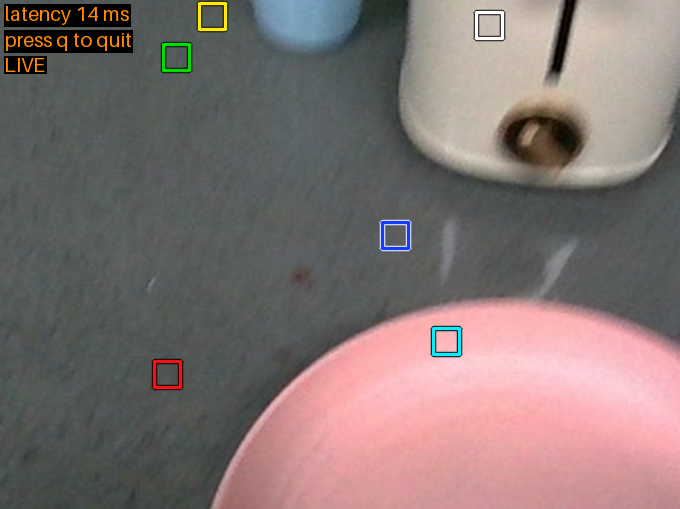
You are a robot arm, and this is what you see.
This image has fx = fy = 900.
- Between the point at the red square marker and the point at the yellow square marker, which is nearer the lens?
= point at the red square marker
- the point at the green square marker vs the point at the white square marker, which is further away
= point at the green square marker
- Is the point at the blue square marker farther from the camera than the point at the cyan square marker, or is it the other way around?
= point at the blue square marker
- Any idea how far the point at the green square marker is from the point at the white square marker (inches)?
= 8.4
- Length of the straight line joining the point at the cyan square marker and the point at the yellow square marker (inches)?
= 11.2
